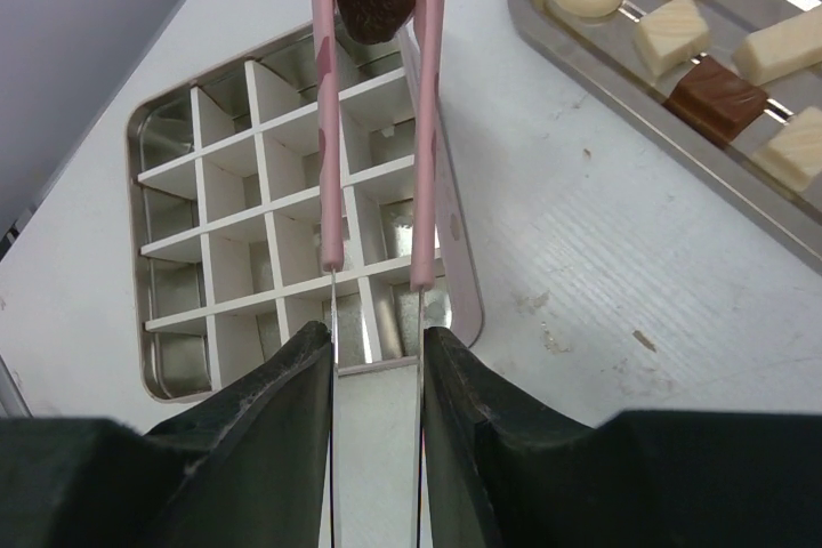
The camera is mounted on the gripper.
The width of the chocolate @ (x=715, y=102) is 3.5 cm.
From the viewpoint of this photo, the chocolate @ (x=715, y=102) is 22.1 cm away.
